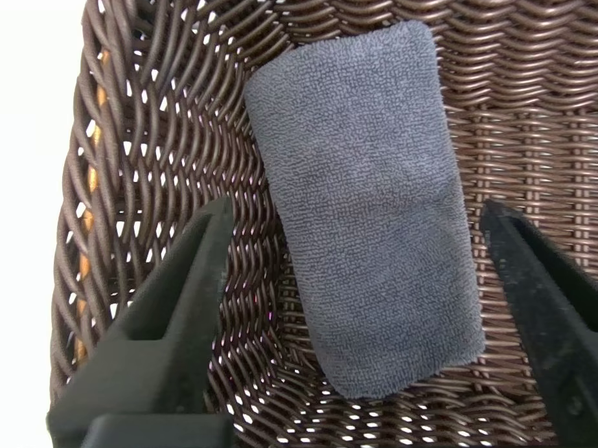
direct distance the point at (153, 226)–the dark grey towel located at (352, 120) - 6.9 cm
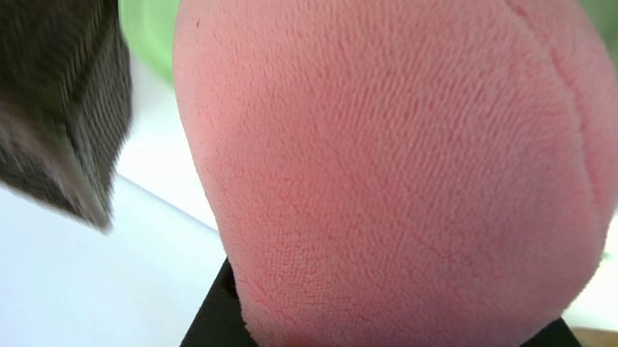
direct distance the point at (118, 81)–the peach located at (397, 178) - 27.6 cm
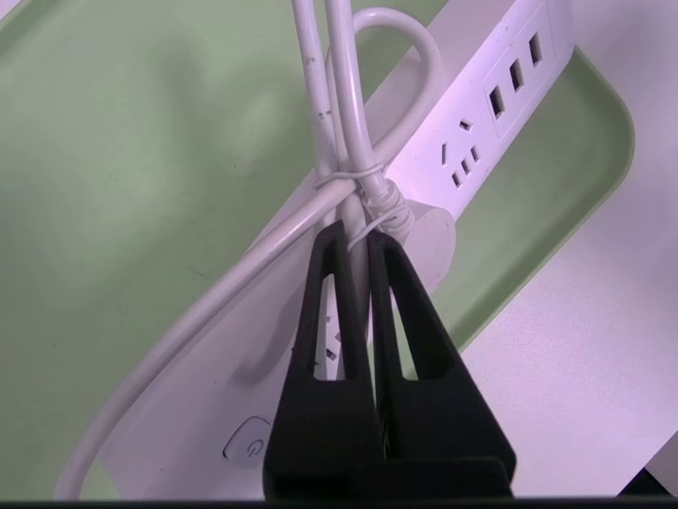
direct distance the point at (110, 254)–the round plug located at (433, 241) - 15.7 cm
